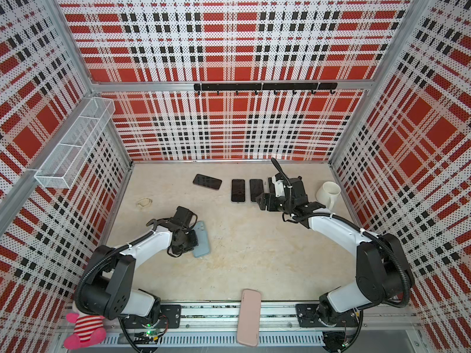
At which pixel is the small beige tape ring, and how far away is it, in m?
(145, 202), 1.056 m
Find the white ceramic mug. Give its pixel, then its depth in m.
(327, 194), 0.991 m
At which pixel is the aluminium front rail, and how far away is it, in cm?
(203, 323), 74.2 cm
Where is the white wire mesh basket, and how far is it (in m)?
(69, 156), 0.728 m
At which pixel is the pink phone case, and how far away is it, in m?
(250, 305), 0.759 m
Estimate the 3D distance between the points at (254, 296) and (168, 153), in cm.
86.3
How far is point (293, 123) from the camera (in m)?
1.10
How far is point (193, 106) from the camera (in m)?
1.01
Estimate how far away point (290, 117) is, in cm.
107.6
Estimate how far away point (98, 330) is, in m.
0.67
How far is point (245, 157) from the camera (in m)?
1.27
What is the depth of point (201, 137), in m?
1.17
